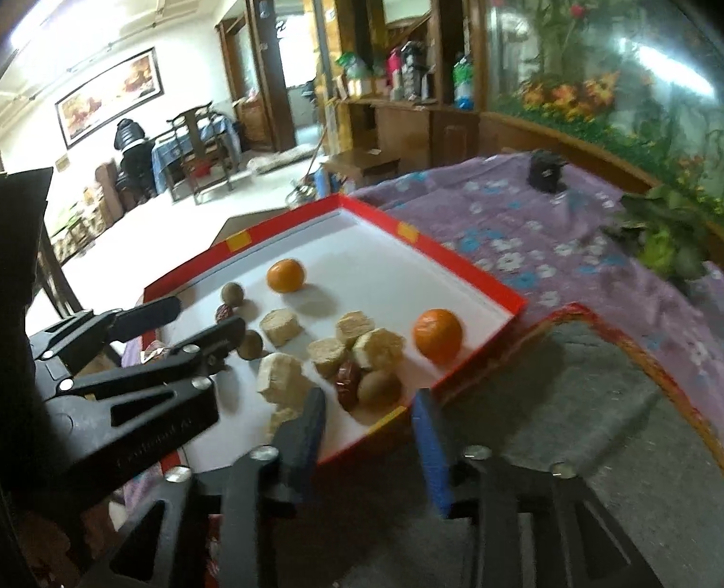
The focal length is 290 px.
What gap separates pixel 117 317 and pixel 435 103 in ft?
5.42

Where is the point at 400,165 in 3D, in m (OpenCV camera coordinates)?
(0.198, -0.680, 1.431)

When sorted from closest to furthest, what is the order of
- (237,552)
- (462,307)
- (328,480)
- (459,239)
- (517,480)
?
1. (237,552)
2. (517,480)
3. (328,480)
4. (462,307)
5. (459,239)

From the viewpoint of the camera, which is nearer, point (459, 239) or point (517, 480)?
point (517, 480)

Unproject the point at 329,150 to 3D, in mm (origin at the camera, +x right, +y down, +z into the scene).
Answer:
(-242, -1080, 2015)

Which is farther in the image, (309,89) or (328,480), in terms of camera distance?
(309,89)

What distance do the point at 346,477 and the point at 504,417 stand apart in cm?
10.2

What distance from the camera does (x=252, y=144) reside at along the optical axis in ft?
11.98

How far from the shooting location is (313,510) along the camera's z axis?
125 millimetres

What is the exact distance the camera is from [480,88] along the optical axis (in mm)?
1069

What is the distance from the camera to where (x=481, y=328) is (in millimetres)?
208

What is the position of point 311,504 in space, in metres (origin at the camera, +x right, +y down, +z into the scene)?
(-0.028, 0.112, 0.127)

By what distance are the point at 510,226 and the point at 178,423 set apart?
36.5 cm

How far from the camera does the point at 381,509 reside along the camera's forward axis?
0.12m

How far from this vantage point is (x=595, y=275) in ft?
0.80

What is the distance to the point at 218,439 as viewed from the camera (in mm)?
158

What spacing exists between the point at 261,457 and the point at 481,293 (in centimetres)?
20.7

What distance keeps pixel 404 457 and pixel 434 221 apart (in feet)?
0.88

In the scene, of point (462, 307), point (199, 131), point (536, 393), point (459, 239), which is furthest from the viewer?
point (199, 131)

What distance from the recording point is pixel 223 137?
2.64 m

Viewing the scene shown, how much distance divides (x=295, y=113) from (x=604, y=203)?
13.977 ft

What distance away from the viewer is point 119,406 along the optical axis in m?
0.07
